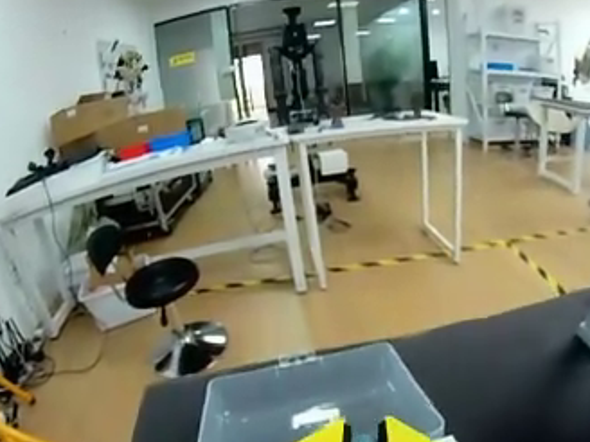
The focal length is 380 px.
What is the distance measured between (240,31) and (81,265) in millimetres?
4376

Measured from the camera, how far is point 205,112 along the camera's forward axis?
5359mm

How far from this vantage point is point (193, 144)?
5.969 ft

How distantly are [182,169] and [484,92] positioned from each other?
3.672 meters

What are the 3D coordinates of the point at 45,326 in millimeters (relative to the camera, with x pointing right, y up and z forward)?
(-1478, -523, 1820)

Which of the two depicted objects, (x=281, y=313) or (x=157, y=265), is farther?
(x=281, y=313)

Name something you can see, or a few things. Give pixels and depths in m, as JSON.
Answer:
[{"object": "tip box", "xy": [310, 403], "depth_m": 0.241}]

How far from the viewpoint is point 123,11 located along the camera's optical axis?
12.599 feet

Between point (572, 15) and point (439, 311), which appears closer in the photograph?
point (439, 311)

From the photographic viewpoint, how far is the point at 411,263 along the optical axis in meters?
1.930

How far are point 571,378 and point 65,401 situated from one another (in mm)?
1787

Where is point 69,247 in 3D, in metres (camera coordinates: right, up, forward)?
(-1.650, -0.119, 2.427)

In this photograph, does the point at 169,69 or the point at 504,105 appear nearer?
the point at 504,105

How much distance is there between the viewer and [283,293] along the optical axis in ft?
6.142

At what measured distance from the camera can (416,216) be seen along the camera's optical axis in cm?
247.7

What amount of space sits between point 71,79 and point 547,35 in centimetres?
519.3

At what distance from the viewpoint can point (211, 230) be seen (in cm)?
286.3

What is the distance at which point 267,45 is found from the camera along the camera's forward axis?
5.222m
